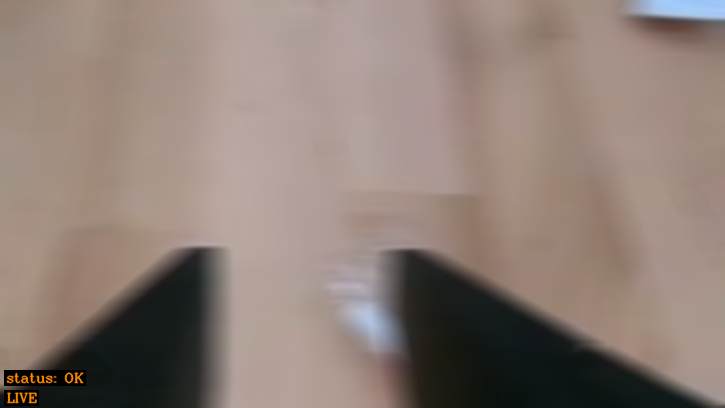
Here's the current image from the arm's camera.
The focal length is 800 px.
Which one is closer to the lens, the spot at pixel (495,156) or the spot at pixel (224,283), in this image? The spot at pixel (224,283).
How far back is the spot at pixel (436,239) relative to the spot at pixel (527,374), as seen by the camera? 196 millimetres.
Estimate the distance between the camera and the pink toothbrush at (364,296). 253 millimetres.
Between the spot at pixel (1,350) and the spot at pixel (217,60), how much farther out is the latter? 78 millimetres.
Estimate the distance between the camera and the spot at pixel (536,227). 279 millimetres.
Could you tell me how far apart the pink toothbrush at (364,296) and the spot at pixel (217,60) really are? 111 millimetres.
